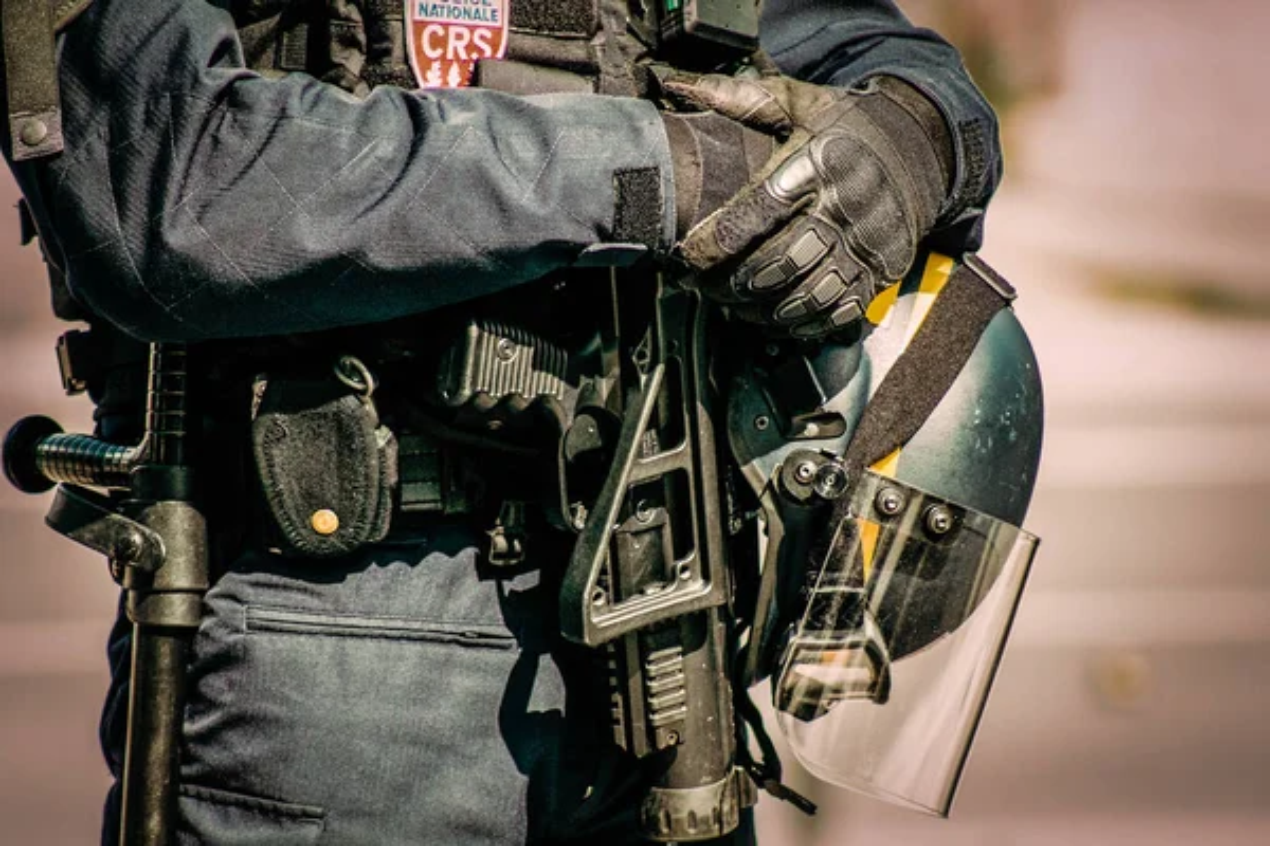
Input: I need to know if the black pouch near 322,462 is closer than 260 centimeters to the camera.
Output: yes
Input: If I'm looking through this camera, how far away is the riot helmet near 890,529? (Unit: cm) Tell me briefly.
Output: Maybe 165 centimeters.
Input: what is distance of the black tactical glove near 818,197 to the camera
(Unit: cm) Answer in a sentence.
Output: It's roughly 153 centimeters from the lens.
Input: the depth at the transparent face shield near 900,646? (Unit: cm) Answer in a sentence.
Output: That's 166 centimeters.
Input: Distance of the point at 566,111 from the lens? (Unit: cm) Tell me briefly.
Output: Somewhere near 151 centimeters.
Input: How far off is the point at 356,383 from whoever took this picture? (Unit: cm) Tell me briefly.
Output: Roughly 153 centimeters.
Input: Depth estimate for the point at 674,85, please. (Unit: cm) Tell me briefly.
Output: Somewhere near 156 centimeters.
